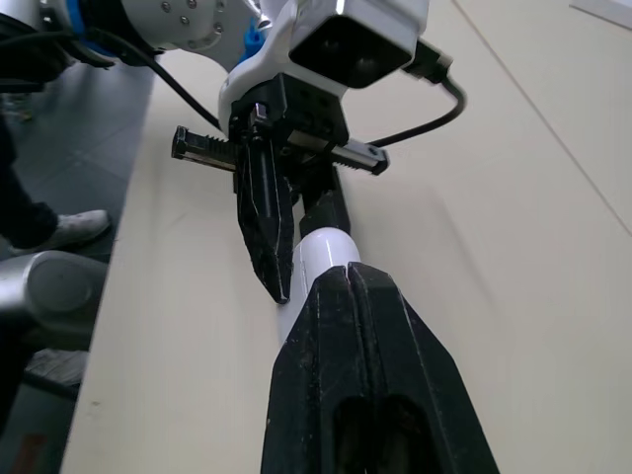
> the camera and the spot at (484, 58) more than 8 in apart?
yes
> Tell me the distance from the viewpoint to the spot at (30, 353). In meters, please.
approximately 0.39 m
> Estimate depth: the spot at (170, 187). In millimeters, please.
approximately 309 mm
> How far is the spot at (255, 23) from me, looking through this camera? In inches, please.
approximately 9 in
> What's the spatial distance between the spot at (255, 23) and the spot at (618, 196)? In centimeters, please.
approximately 33 cm
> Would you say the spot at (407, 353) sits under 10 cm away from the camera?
yes
